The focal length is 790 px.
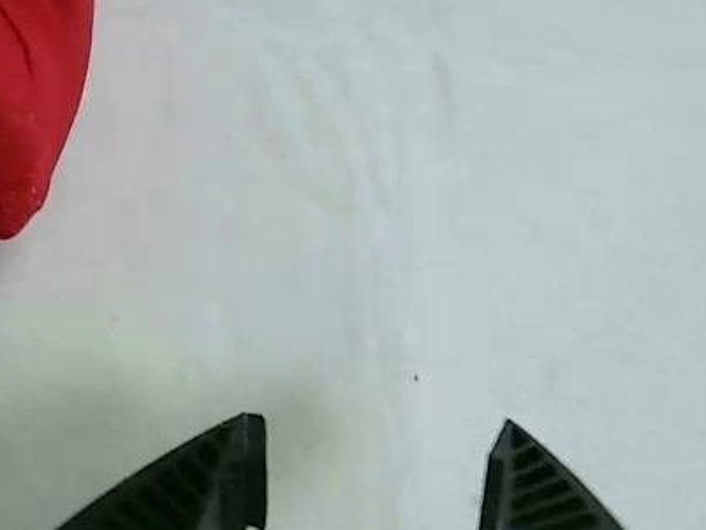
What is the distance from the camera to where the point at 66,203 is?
0.494ft

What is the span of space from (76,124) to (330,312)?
2.43 inches

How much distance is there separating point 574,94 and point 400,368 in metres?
0.079

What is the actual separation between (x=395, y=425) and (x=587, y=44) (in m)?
0.102

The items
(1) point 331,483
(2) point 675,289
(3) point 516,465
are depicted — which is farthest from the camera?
(2) point 675,289

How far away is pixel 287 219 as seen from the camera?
0.162 metres

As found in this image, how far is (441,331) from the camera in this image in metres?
0.164

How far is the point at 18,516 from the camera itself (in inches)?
5.22

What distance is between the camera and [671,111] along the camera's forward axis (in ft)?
0.643

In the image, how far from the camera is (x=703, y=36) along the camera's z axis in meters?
0.205

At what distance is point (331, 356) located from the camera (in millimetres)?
156

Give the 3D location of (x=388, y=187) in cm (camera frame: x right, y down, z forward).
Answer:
(0.7, -1.6, 17.0)

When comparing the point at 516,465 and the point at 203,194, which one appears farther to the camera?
the point at 203,194

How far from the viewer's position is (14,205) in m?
0.139

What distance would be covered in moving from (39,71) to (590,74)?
12.2cm

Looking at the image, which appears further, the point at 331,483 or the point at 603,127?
the point at 603,127

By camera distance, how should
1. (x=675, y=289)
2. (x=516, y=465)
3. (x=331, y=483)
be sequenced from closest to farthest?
(x=516, y=465) → (x=331, y=483) → (x=675, y=289)

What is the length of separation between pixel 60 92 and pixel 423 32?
0.266 ft

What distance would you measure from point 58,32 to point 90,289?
0.046m

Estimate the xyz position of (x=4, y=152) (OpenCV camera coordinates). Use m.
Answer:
(-0.058, -0.019, 0.131)

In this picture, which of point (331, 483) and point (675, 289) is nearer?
point (331, 483)

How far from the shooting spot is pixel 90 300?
146 millimetres

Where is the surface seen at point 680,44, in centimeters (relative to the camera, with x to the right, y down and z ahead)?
(7.9, -5.3, 20.2)
